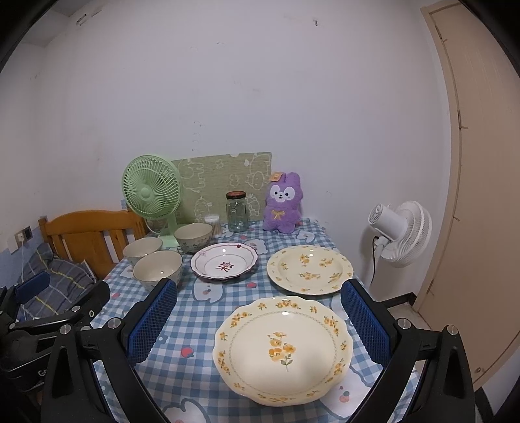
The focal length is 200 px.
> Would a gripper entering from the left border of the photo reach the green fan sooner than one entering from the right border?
yes
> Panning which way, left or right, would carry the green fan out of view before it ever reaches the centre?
right
